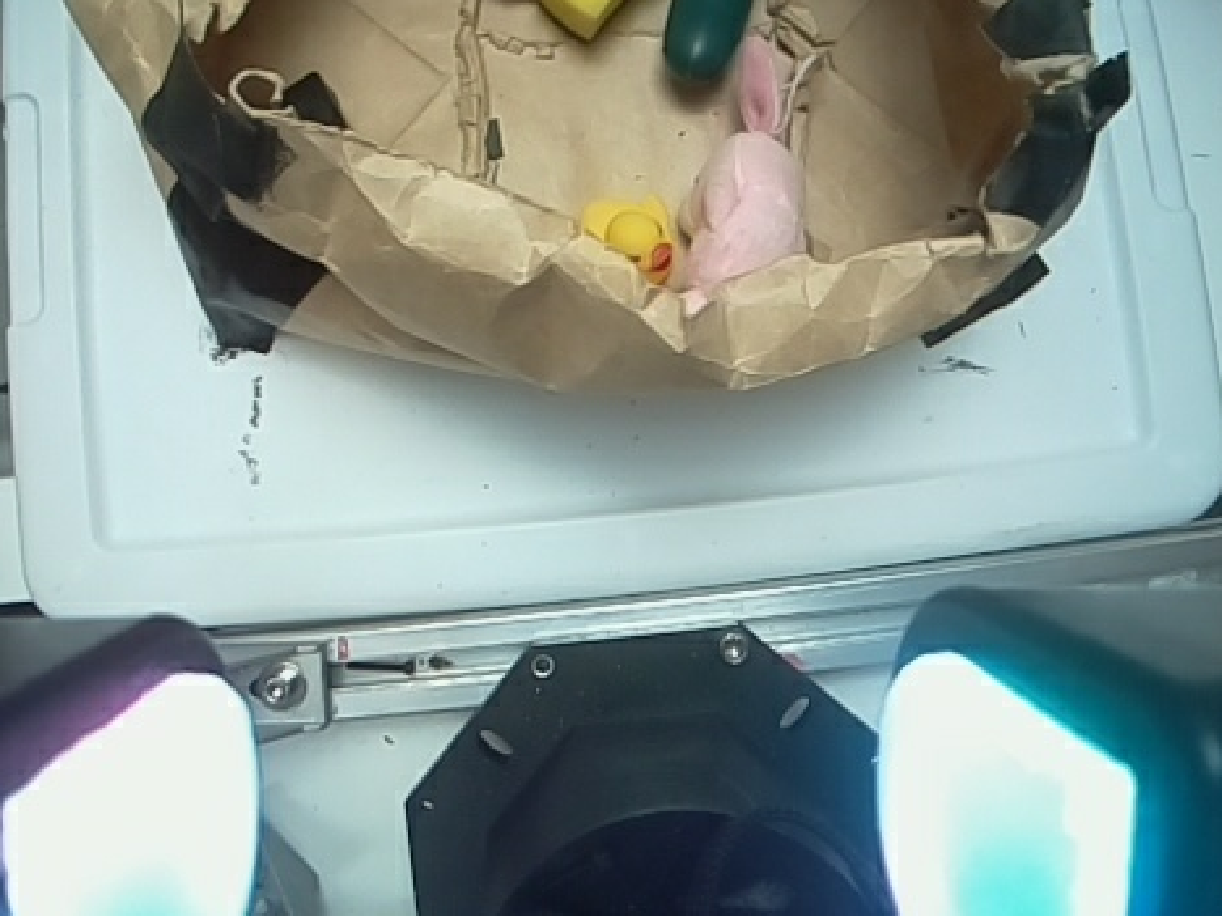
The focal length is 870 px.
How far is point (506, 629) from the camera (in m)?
0.283
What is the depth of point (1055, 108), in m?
0.182
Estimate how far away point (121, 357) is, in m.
0.289
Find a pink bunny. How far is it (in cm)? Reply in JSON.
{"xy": [744, 208], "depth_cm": 25.3}
